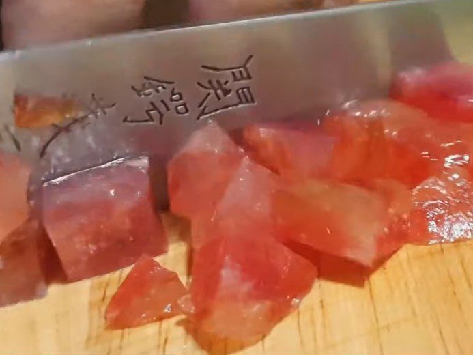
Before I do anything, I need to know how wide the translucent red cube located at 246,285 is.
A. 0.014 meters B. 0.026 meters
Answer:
A.
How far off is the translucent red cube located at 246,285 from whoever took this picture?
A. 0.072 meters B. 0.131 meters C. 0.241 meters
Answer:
B.
